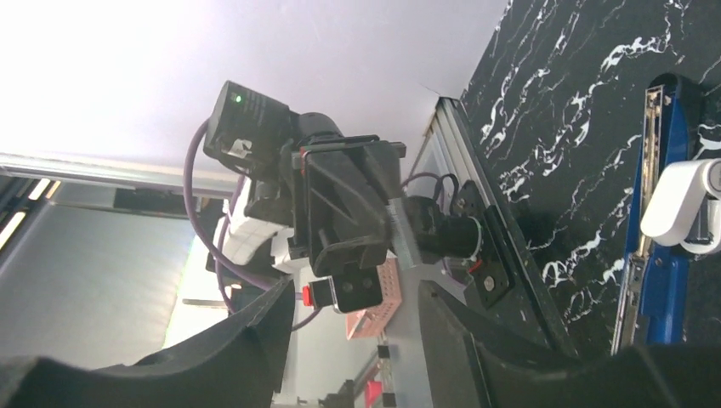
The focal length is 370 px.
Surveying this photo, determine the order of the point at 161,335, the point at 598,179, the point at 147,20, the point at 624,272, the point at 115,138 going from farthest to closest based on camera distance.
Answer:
the point at 161,335 → the point at 115,138 → the point at 147,20 → the point at 598,179 → the point at 624,272

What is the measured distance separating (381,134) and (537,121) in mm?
380

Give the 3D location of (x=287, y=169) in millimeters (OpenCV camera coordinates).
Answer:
(-63, -33, 317)

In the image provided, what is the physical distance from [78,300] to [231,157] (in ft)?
9.621

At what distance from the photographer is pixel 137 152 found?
2.532ft

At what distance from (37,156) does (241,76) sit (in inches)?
19.12

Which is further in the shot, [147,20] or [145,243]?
[145,243]

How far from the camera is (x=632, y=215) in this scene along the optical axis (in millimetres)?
291

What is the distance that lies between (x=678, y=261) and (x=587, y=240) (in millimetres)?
92

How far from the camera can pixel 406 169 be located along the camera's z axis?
0.869 metres

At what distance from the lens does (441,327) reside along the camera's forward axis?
10.6 centimetres

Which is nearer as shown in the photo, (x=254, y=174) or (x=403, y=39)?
(x=254, y=174)

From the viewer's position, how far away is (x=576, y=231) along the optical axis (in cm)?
37.7

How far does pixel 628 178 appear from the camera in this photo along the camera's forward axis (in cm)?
32.6

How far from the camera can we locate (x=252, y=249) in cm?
51.0

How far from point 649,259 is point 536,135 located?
22.0 centimetres

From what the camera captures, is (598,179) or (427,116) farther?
(427,116)

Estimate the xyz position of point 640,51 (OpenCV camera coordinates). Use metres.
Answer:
(0.251, -0.140, 0.327)

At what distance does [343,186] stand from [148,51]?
59.4 cm

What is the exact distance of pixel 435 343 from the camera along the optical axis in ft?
0.368

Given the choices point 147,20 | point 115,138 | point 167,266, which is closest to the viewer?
point 147,20

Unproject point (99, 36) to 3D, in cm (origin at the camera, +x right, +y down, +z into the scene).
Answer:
(-42.8, -27.9, 59.5)

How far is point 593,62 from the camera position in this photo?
0.378 m
